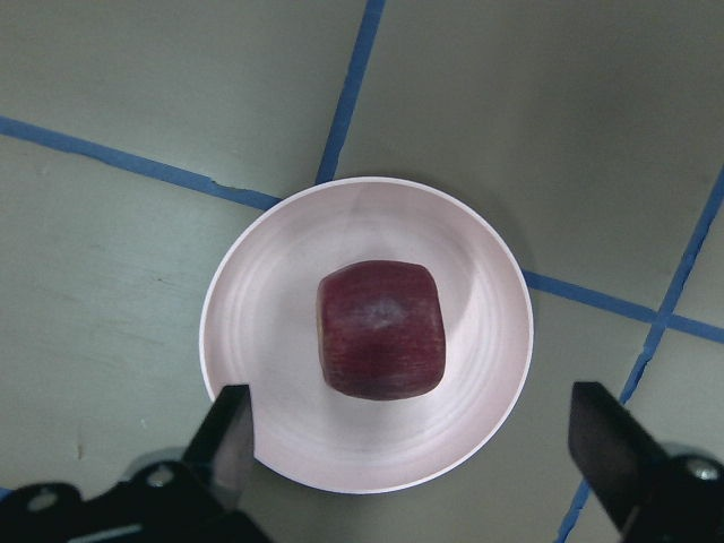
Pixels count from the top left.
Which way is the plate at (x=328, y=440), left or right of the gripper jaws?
left
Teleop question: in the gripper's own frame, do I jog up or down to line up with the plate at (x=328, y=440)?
down
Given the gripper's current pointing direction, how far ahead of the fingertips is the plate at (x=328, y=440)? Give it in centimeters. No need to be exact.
16
